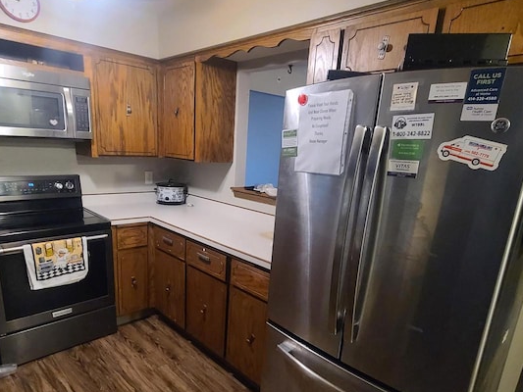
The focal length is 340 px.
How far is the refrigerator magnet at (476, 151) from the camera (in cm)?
91.2
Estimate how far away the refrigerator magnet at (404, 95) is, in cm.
101.8
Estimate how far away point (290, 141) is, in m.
1.34
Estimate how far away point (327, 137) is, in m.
1.21
